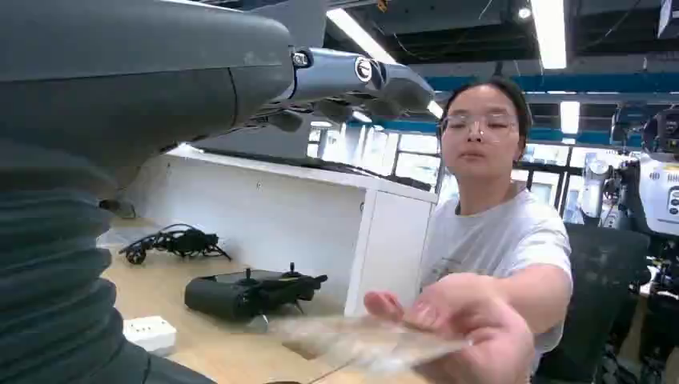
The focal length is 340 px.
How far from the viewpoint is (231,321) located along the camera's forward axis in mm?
514
